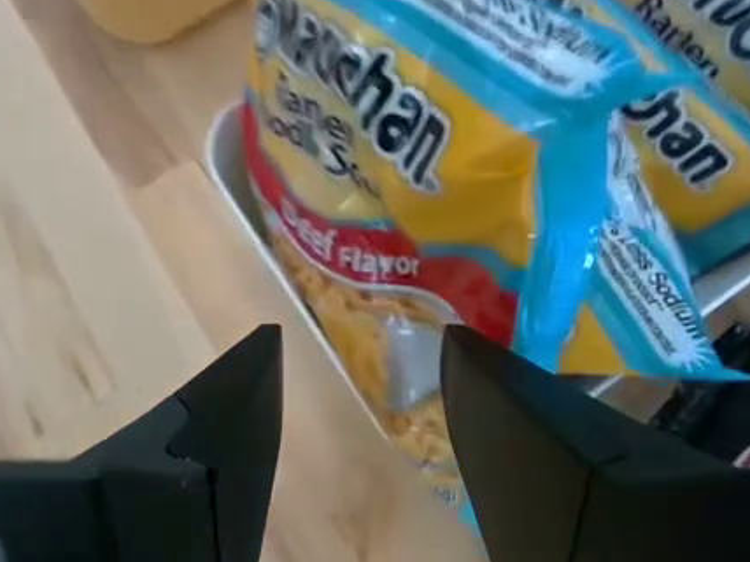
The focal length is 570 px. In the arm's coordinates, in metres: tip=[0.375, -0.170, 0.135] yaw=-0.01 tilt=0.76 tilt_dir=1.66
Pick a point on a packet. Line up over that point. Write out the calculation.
Packet: at (729, 181)
Going straight down, the gripper lands at: (365, 383)
Error right in the image: about 0.104 m
Error up in the image: about 0.055 m
Image right, in the arm's axes = (cos(yaw), sin(yaw)) = (cos(-0.01), sin(-0.01)) = (1.000, -0.010)
Image up, in the arm's axes = (-sin(yaw), cos(yaw)) = (0.010, 1.000)
Move = error right * image right + error up * image up = 0.104 * (1.000, -0.010) + 0.055 * (0.010, 1.000) = (0.105, 0.054) m
Goal = tip + move = (0.375, -0.170) + (0.105, 0.054) = (0.480, -0.116) m
Length of the move = sqrt(0.105^2 + 0.054^2) = 0.118 m
Lined up already (within 0.02 m)? 0.118 >= 0.02, so no
